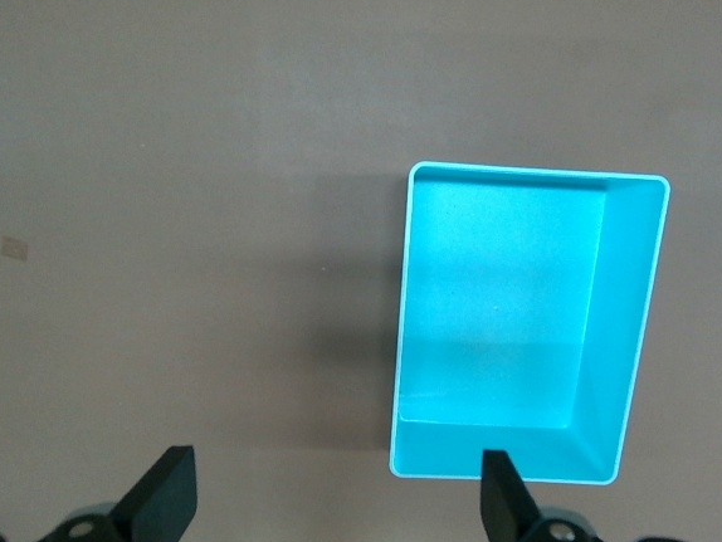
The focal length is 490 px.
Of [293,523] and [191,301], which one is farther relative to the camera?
[293,523]

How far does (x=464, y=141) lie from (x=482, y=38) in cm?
10.6

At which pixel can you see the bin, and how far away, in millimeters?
[616, 321], 502 millimeters

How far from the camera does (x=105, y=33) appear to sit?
517 millimetres

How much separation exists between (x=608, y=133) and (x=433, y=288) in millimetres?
255

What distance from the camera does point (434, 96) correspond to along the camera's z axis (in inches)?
20.54

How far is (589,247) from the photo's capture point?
547 millimetres

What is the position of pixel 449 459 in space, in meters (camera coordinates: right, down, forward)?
(0.097, 0.206, 0.521)

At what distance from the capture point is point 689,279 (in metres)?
0.55

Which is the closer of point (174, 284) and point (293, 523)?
point (174, 284)

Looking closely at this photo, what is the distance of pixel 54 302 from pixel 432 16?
0.53 meters

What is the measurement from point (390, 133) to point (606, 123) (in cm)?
23.5

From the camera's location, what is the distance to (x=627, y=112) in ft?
1.71

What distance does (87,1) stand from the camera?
513mm

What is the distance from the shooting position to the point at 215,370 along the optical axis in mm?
585

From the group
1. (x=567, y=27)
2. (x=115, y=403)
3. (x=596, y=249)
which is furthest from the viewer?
(x=115, y=403)

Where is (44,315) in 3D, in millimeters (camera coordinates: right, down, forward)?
(-371, 52, 576)

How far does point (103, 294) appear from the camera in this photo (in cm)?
57.0
